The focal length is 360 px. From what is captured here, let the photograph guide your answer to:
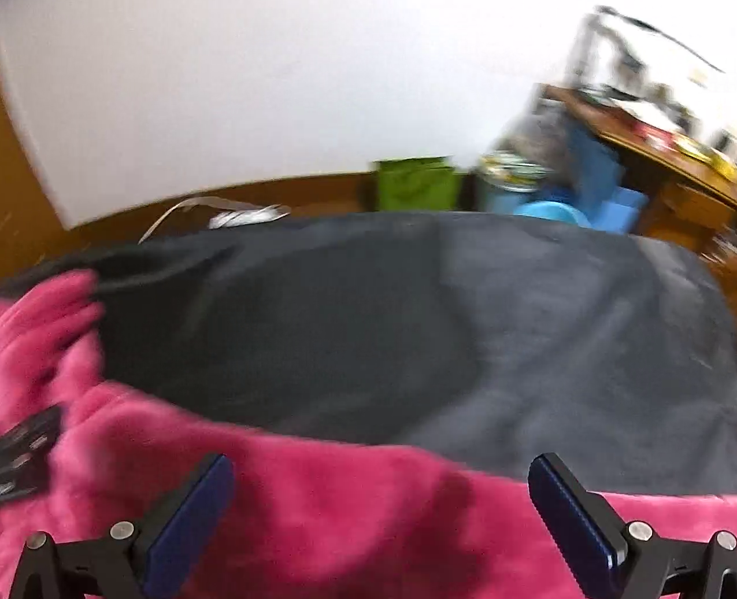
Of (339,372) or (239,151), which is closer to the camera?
(339,372)

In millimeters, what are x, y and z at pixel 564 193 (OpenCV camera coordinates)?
(747, -434, 1194)

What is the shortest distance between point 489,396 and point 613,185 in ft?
3.85

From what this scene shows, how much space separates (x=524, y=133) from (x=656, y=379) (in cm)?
125.9

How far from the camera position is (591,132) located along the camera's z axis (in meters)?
0.95

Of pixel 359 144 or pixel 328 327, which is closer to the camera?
pixel 328 327

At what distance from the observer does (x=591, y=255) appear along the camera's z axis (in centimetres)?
26.5

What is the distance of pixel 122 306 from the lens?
0.712ft

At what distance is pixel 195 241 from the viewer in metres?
0.25

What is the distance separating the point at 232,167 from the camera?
128.7cm

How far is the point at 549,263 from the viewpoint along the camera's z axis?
255mm

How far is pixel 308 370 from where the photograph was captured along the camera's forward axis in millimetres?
197

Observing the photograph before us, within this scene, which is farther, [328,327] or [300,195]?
[300,195]

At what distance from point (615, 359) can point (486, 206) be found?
1.21 meters

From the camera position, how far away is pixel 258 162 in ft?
4.23

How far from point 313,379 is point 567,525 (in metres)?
0.15

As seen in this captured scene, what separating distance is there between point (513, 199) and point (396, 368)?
122.6 cm

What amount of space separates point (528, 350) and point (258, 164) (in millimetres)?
1344

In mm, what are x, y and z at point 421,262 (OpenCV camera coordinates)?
(37, -26, 249)

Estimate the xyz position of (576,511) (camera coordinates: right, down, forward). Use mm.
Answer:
(54, 52, 68)

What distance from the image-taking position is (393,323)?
21.7 centimetres
